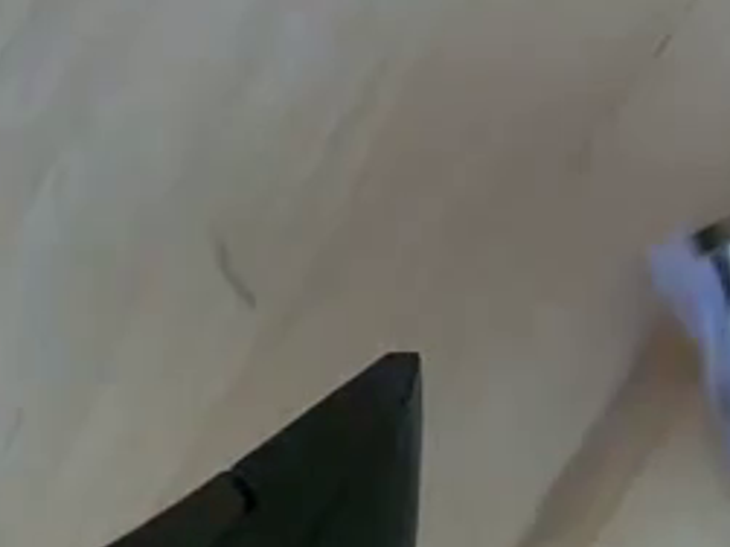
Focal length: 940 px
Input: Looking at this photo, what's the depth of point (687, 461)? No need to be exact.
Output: About 131 millimetres.
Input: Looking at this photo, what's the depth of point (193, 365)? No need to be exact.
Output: About 130 millimetres.
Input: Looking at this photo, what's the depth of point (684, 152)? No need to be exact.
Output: About 122 millimetres.
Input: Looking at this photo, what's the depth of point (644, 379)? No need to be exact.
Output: About 129 millimetres.
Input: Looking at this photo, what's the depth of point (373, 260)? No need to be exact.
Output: About 126 millimetres.
